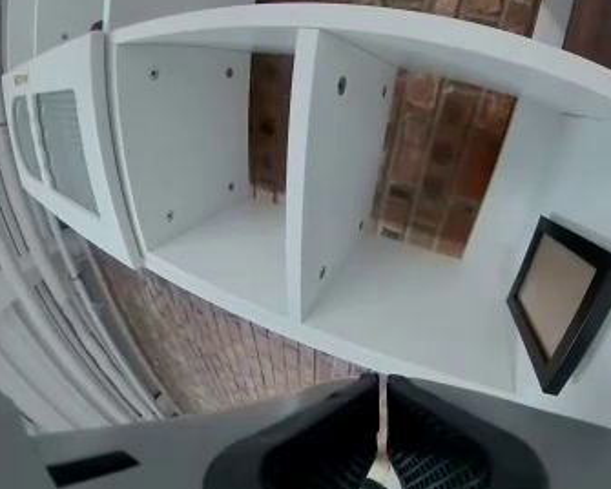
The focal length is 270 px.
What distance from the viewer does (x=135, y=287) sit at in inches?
51.54

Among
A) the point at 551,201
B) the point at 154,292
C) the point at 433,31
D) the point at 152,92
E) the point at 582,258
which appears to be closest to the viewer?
the point at 433,31

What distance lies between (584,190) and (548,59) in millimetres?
156

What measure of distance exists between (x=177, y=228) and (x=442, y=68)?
39.4 cm

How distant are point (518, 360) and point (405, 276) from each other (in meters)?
0.176

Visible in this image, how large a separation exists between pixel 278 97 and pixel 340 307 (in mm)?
408

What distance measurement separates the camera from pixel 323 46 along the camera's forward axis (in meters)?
0.155

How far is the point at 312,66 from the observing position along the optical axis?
0.156 m

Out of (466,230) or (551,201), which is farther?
(466,230)

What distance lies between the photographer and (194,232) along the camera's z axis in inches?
16.56

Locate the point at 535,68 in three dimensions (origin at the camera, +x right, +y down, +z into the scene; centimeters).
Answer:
(11.2, -9.4, 9.4)

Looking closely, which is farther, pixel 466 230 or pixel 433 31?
pixel 466 230

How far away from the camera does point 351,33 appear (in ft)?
0.472

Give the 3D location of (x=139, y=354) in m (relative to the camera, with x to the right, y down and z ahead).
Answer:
(-1.316, 0.831, 2.034)

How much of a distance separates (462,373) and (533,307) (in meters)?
0.095

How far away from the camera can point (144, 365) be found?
7.012ft

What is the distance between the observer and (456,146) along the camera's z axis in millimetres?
376

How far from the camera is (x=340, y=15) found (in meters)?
0.131

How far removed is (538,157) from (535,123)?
0.152 ft

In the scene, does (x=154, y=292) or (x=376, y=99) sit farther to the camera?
(x=154, y=292)

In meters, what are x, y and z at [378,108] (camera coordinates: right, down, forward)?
(0.079, -0.160, 0.293)

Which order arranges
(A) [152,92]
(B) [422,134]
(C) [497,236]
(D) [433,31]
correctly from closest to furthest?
(D) [433,31] < (A) [152,92] < (C) [497,236] < (B) [422,134]

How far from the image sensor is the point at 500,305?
29.1 cm
